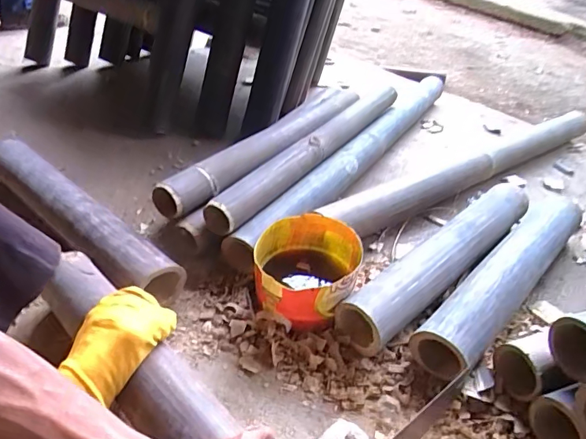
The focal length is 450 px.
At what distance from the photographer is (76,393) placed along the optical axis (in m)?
0.310

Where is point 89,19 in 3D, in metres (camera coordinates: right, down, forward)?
(-0.550, -0.540, 1.221)

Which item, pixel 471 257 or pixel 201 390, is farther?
pixel 471 257

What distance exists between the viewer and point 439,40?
6.154 feet

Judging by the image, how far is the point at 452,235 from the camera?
0.682 meters

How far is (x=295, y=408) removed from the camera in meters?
0.547

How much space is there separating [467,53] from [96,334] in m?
1.780

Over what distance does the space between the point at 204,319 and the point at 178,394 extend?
0.205 m

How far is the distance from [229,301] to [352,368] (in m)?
0.201

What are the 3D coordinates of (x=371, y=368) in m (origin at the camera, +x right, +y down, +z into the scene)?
(0.102, 0.192, 0.584)

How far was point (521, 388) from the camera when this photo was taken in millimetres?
547

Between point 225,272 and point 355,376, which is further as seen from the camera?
point 225,272

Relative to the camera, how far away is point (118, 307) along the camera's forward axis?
0.495 metres

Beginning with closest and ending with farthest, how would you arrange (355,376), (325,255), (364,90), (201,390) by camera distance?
(201,390)
(355,376)
(325,255)
(364,90)

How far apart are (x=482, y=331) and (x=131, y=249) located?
1.571 ft

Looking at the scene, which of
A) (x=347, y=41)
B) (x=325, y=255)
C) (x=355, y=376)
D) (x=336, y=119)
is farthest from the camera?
(x=347, y=41)

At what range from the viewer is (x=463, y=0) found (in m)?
2.070

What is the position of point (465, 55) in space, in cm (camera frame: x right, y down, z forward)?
(68.4, -65.2, 179.6)

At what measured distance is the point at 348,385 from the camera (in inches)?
22.28

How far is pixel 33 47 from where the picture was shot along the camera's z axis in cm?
129.5

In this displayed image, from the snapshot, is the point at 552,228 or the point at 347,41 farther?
the point at 347,41

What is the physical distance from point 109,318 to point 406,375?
1.205 ft

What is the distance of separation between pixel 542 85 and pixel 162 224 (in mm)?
1518
